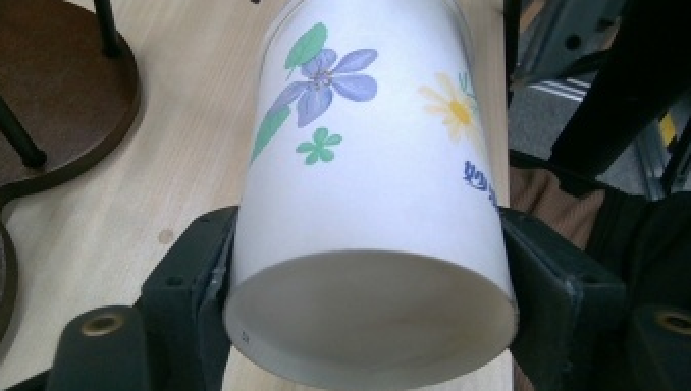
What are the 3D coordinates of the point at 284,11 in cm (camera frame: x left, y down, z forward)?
(1.4, -4.3, 10.4)

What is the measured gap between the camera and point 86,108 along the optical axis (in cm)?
18.2

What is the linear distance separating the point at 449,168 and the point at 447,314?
2.3cm

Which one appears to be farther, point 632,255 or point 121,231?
point 632,255

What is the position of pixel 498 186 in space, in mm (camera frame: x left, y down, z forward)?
(-77, -4, 228)

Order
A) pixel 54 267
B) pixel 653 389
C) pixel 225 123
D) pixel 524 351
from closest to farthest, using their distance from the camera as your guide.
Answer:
1. pixel 653 389
2. pixel 524 351
3. pixel 54 267
4. pixel 225 123

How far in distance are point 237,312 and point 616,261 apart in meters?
0.301

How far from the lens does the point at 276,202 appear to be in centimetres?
6.9

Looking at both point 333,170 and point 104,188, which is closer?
point 333,170

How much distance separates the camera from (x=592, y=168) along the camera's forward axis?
0.453 m

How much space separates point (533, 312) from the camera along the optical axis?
0.074 meters

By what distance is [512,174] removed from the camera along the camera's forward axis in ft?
1.107

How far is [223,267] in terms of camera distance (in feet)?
0.239

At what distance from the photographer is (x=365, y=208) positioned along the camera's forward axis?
63 mm

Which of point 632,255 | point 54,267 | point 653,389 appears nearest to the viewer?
point 653,389

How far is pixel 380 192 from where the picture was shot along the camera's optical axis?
0.213 feet

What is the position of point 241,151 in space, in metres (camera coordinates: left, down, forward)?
(0.048, -0.020, 0.203)

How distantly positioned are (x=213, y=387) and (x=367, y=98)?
0.179ft

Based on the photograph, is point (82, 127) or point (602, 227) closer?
point (82, 127)

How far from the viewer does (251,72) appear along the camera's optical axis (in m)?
0.229

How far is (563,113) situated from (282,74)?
1.328 m

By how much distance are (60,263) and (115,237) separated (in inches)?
0.84

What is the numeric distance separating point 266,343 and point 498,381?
133 mm
